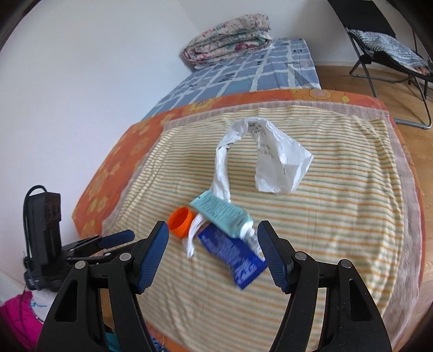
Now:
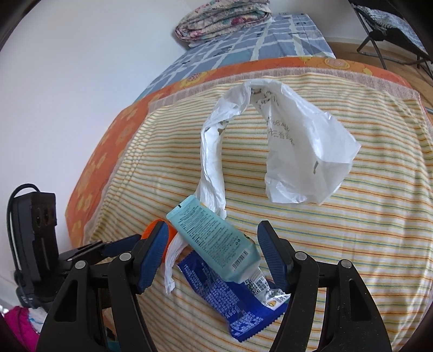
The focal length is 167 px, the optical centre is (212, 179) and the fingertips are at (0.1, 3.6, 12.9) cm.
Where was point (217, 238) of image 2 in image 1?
[226, 212]
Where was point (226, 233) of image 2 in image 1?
[231, 209]
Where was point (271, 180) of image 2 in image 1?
[258, 178]
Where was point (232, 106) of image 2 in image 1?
[236, 133]
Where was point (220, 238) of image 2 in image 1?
[228, 212]
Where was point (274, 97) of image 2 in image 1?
[262, 129]
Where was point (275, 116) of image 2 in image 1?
[262, 141]
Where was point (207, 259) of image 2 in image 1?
[220, 225]
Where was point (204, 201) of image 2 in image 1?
[216, 193]
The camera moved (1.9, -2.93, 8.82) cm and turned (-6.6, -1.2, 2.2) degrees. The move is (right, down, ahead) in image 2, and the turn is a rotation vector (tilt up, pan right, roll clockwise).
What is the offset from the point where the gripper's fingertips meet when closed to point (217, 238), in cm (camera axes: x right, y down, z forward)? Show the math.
Match in image 1: (226, 212)
Lens distortion: small
Without the rotation = (226, 212) rotated by (6.6, 1.2, -2.2) degrees = (230, 192)
Shift in y = 192 − 238 = -46 px
Pixels from centre = 192 − 179 = 13 px
Depth = (focal length × move down − pixels from centre × move ahead) ÷ shift = (167 × (-2.93) − 13 × 8.82) ÷ (-46) = (-489.31 − 114.66) ÷ (-46) = -603.97 ÷ (-46) = 13.1 cm
Right of the camera ≈ 0.4 cm
Down from the camera ≈ 4.8 cm
From the fingertips = (right, down, depth) − fingertips = (0.4, 4.8, 13.1) − (0.1, 3.6, 12.9) = (0.3, 1.2, 0.2) cm
Between the fingers? maybe
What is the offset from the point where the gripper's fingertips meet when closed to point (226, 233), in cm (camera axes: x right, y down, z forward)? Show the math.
Match in image 1: (231, 209)
Lens distortion: small
Without the rotation = (231, 209) rotated by (6.6, 1.2, -2.2) degrees = (235, 189)
Shift in y = 189 − 233 = -44 px
Pixels from centre = 189 − 179 = 10 px
Depth = (focal length × move down − pixels from centre × move ahead) ÷ shift = (167 × (-2.93) − 10 × 8.82) ÷ (-44) = (-489.31 − 88.2) ÷ (-44) = -577.51 ÷ (-44) = 13.1 cm
Right of the camera ≈ 1.1 cm
Down from the camera ≈ 4.4 cm
From the fingertips = (right, down, depth) − fingertips = (1.1, 4.4, 13.1) − (0.1, 3.6, 12.9) = (1.0, 0.8, 0.2) cm
Between the fingers? yes
